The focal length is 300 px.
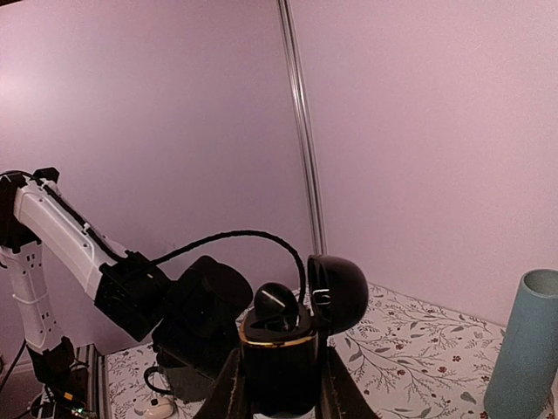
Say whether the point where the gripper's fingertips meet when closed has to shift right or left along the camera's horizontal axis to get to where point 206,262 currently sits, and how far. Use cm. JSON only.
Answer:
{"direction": "left", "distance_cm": 7.6}

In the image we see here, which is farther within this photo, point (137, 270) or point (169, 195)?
point (169, 195)

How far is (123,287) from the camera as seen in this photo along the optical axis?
0.270m

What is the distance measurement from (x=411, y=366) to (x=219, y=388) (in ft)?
1.648

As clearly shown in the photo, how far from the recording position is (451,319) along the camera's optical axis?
53.7 centimetres

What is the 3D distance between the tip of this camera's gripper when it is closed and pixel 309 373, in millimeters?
28

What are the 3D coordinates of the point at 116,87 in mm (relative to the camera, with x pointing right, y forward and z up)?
(-401, 611, 294)

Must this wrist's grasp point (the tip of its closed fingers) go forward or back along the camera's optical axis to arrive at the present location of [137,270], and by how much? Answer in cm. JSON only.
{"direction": "forward", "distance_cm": 21.1}

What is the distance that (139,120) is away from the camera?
2.146 feet

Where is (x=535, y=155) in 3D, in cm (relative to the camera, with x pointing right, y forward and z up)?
(43.5, 36.8, 8.8)

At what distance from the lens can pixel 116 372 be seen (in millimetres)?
510

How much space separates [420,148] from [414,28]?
0.264 metres

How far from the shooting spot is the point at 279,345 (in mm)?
66

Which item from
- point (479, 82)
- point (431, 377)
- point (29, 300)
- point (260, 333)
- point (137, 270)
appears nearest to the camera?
point (260, 333)

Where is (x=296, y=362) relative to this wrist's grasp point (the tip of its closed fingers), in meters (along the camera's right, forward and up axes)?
(0.003, -0.027, 0.014)

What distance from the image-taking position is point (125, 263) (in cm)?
30.1

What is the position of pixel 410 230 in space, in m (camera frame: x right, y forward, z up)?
(0.305, 0.649, -0.054)

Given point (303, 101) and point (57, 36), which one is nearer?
point (57, 36)

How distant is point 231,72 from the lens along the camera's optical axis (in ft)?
2.509

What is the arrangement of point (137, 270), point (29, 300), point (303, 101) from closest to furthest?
1. point (137, 270)
2. point (29, 300)
3. point (303, 101)

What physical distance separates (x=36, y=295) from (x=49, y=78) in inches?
20.11

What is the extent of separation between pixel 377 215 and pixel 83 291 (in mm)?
775

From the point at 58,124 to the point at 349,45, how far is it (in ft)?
2.439

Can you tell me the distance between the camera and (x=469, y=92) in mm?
449

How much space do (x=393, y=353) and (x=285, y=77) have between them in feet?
2.610

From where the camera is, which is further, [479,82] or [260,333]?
[479,82]

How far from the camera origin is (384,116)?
642mm
